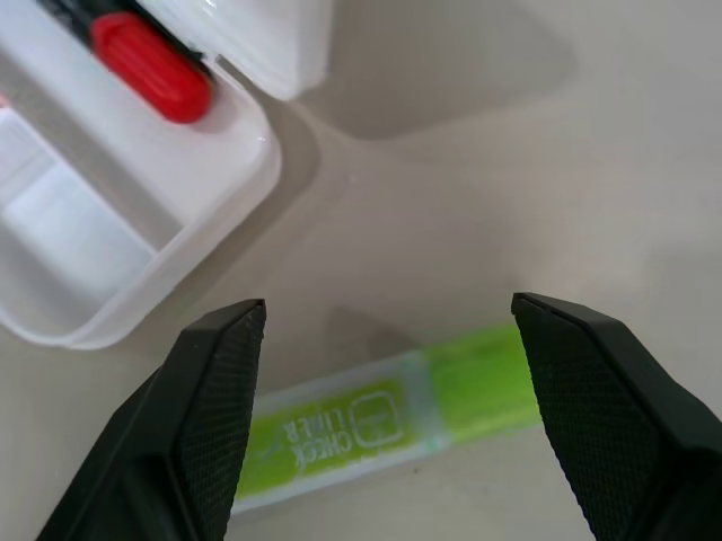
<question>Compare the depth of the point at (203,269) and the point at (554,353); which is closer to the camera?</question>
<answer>the point at (554,353)</answer>
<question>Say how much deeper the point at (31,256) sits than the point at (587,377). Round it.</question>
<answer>7 centimeters</answer>
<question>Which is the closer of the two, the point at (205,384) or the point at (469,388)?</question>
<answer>the point at (205,384)</answer>
